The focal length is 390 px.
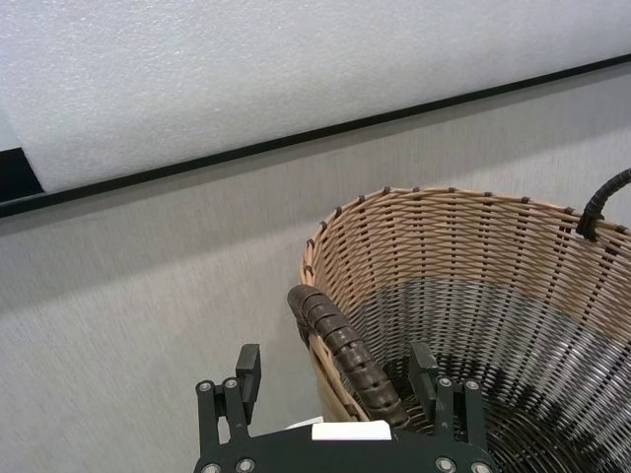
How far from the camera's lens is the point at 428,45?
46.4cm

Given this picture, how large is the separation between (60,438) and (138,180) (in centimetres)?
40.4

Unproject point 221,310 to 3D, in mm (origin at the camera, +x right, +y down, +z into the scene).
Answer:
(-126, 99, 545)

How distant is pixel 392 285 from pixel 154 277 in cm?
30.0

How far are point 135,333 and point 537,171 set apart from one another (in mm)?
681

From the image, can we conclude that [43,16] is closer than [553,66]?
Yes

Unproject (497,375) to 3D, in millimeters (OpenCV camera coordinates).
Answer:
(237, 172, 487)

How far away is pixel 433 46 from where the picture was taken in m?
0.467

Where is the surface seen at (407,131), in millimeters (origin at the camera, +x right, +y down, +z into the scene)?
(133, -150, 531)

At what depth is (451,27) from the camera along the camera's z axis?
0.465 m

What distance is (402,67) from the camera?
18.28 inches

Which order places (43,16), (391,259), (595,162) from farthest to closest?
(595,162) > (391,259) > (43,16)

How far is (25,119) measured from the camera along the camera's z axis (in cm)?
35.4

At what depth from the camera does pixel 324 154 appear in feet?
1.644

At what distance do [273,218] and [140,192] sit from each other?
6.47 inches

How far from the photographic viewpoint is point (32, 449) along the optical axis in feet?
1.742

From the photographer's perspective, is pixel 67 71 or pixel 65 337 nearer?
pixel 67 71

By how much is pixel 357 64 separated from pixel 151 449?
0.640 m

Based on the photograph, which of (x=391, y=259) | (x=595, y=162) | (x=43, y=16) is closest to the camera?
(x=43, y=16)

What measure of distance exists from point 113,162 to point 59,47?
0.108 metres

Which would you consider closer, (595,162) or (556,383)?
(556,383)

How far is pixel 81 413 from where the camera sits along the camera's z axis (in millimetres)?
534

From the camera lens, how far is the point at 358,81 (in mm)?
452
